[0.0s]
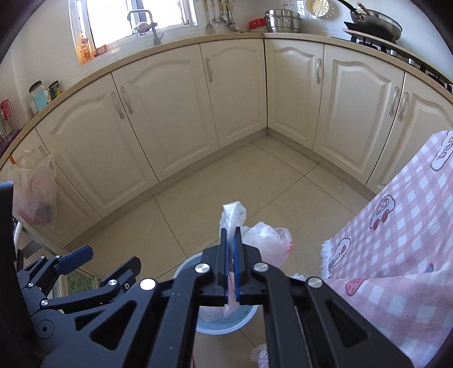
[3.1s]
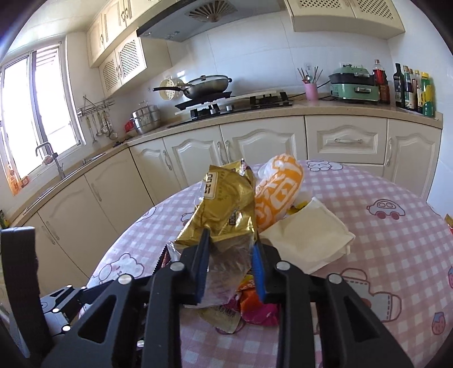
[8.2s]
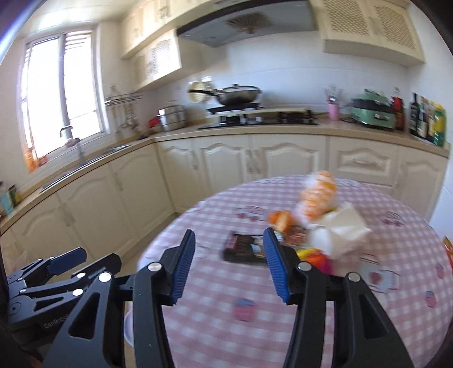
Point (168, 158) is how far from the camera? 128.3 cm.
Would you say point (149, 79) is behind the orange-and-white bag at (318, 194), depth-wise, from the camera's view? Yes.
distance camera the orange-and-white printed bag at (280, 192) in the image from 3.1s 19.3 cm.
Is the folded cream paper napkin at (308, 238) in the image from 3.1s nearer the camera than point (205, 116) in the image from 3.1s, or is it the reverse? The folded cream paper napkin at (308, 238) in the image from 3.1s.
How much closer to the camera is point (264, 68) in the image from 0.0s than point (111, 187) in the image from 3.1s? 15.9 cm.
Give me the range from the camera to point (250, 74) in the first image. 86.8 cm.
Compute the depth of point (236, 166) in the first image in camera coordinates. 108.3 cm.
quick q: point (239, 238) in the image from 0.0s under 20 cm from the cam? Yes.
